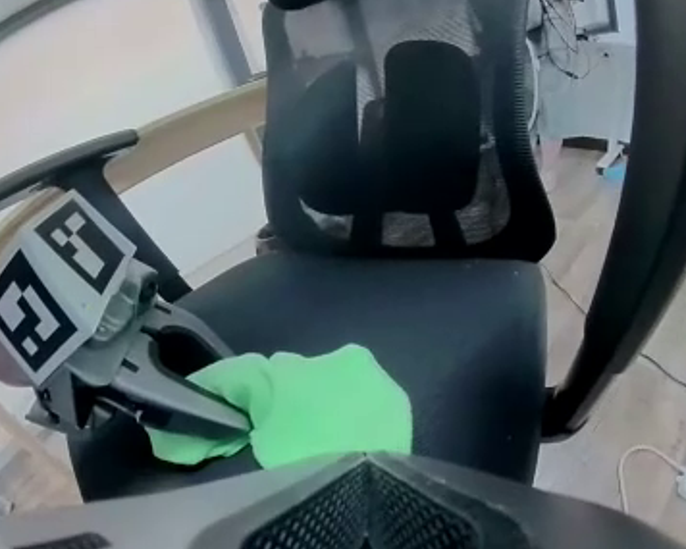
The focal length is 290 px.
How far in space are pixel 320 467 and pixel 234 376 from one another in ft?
0.434

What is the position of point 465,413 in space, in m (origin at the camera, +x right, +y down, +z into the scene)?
(0.084, 0.095, 0.174)

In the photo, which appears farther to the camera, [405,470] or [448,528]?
[405,470]

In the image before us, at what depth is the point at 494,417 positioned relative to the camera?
165 mm

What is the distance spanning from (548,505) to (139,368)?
223 mm

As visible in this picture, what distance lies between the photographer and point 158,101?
4.289 feet

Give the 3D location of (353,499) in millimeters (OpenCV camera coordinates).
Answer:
(2, 80, 85)

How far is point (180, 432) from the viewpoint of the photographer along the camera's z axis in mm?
176

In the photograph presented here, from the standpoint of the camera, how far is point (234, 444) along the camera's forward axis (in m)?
0.192

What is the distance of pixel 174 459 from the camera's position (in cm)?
18.6

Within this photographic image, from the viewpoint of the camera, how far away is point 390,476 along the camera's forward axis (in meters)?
0.082

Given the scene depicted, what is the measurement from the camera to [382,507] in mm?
83

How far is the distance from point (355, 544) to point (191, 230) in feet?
5.990

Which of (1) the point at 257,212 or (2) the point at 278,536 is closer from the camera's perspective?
(2) the point at 278,536

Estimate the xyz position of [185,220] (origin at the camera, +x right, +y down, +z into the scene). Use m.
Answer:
(-0.905, -0.324, 1.600)

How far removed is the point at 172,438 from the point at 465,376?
0.750ft

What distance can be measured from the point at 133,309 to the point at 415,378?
0.218 metres

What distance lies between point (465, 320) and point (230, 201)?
1.719 metres

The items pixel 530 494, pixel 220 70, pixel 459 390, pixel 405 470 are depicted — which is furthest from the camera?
pixel 220 70

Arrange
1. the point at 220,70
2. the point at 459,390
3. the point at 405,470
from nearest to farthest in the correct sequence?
the point at 405,470, the point at 459,390, the point at 220,70

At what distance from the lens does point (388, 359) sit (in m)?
0.232

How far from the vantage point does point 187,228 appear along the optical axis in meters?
1.618
